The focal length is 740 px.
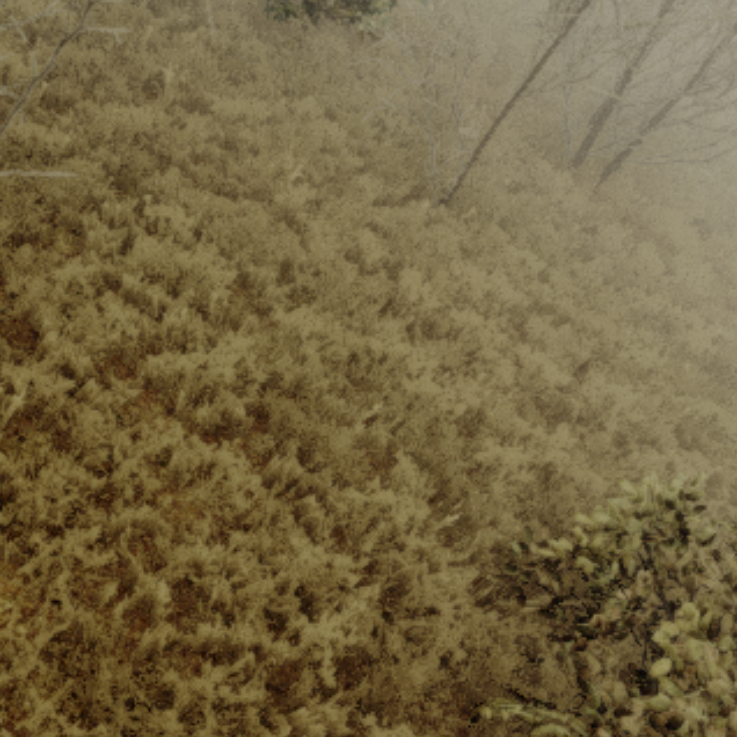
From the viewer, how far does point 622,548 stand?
17.8 feet

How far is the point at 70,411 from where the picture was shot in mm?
5385

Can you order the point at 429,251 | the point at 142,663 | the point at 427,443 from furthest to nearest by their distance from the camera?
1. the point at 429,251
2. the point at 427,443
3. the point at 142,663

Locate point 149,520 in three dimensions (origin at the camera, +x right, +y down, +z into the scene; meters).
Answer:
(-1.59, 1.07, 5.27)

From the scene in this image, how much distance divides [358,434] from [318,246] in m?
2.44

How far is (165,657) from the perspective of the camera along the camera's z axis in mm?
4928

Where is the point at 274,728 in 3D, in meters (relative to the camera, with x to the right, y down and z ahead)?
(-0.63, 2.22, 4.87)

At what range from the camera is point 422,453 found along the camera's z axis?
275 inches

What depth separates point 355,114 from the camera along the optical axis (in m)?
10.2

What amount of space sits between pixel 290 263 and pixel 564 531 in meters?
3.71

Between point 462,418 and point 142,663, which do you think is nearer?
point 142,663

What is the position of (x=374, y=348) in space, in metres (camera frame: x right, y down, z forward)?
(0.01, -0.22, 7.13)

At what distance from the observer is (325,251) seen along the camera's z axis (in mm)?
8097

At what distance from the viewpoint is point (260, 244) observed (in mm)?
7729

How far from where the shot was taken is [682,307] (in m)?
11.3

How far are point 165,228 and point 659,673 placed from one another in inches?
227

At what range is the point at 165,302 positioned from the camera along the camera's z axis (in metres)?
6.61

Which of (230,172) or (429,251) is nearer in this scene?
(230,172)

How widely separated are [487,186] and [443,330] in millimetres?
3143

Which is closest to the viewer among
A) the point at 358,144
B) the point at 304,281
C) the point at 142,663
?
the point at 142,663

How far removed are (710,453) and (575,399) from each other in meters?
1.92

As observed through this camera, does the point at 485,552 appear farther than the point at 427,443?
No

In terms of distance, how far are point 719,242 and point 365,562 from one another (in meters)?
9.67
